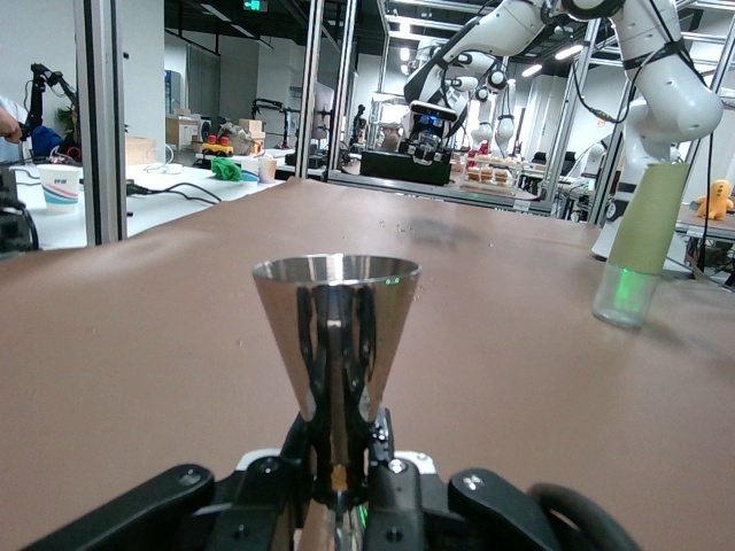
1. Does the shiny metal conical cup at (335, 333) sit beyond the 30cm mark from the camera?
No.
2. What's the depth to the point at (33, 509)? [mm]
240mm.
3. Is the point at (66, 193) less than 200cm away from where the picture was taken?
Yes.
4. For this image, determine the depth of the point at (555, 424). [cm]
38.9cm.
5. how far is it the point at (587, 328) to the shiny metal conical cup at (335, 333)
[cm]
60.9cm.
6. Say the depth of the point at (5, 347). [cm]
38.2cm.
